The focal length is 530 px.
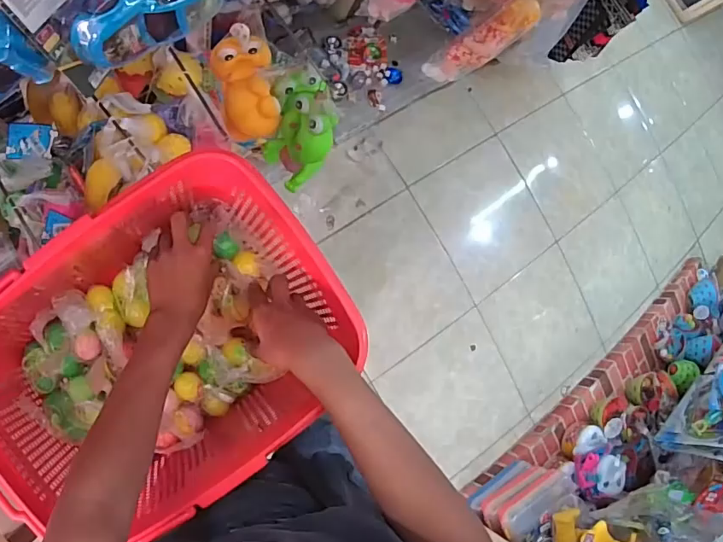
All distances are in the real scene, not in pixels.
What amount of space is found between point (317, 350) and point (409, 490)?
15.6 centimetres

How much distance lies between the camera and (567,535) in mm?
1174

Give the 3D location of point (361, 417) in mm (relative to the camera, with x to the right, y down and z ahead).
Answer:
(2, 126, 445)

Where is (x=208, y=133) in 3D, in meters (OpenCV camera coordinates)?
(-0.215, -0.207, 0.732)

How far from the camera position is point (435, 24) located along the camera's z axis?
154.5 centimetres

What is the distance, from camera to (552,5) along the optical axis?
1005 mm

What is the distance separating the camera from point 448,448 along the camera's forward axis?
5.117 feet

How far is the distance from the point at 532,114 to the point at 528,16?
0.820 metres

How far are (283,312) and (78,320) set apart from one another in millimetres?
261

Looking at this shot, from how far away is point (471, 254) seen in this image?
157.1 centimetres

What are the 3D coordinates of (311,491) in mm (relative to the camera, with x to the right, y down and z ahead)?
(-44, 217, 486)

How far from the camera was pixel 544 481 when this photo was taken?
1301 millimetres

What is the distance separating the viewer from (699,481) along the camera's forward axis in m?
1.567

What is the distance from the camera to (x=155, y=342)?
0.488m

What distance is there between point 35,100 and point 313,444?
0.601 meters

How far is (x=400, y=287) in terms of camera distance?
1.480 meters
